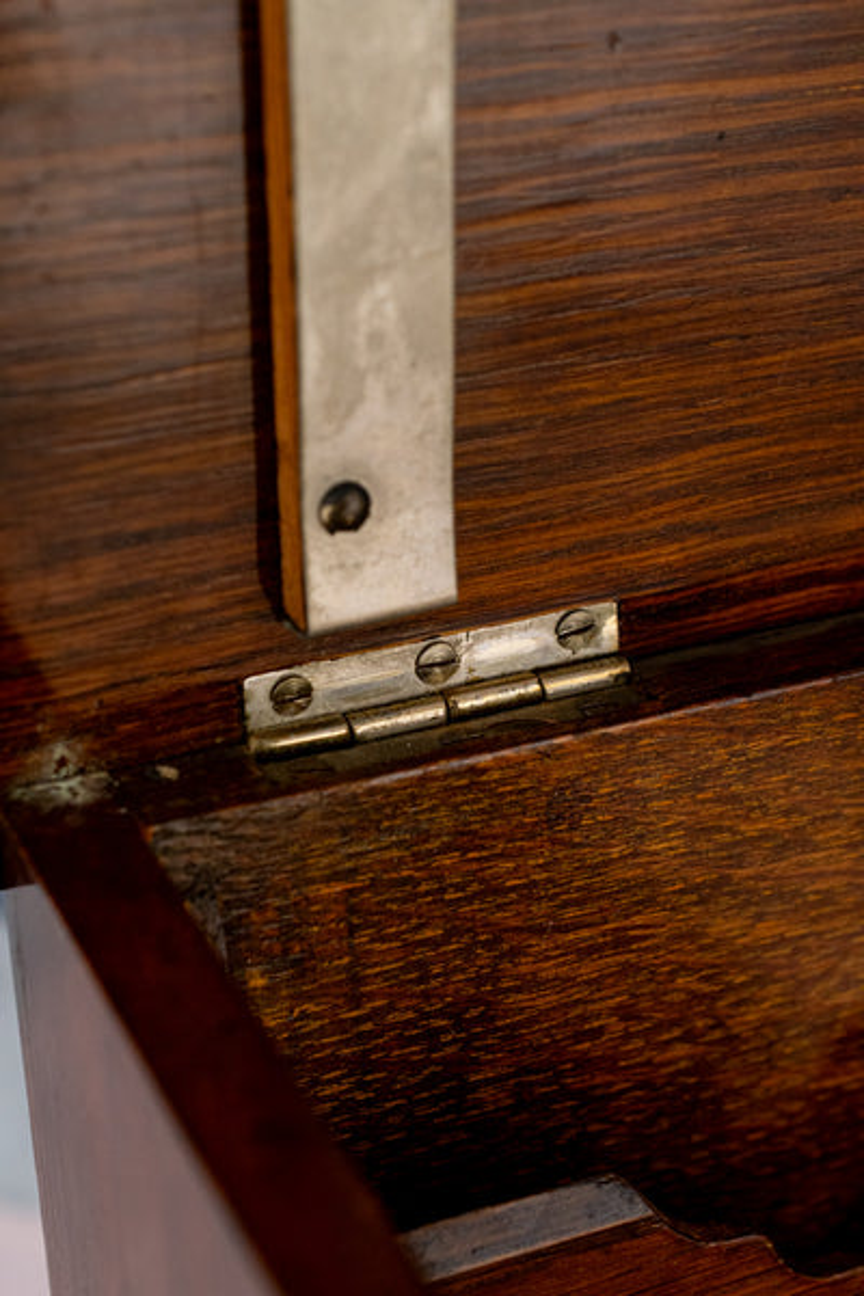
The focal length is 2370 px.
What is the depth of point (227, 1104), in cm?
24.3
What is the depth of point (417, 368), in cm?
28.1
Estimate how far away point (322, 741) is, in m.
0.302
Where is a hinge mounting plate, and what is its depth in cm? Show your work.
Location: (435, 681)
Endpoints: (249, 720), (616, 642)
Size in the image = √((616 − 249)² + (720 − 642)²) = 375 px
Real size ≈ 4.9 cm
Distance = focal length × real size / size in the image = 2370 × 4.9 / 375 = 31.0 cm
